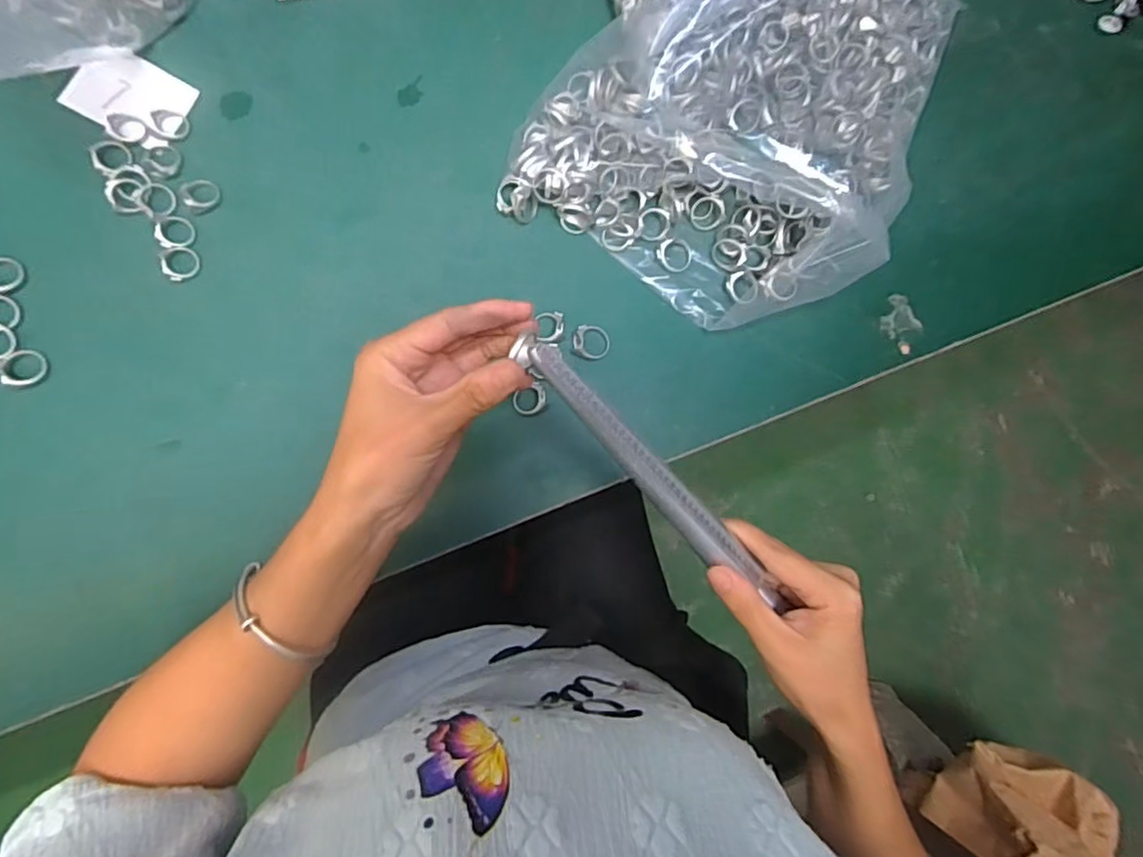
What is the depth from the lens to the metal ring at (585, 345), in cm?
44.3
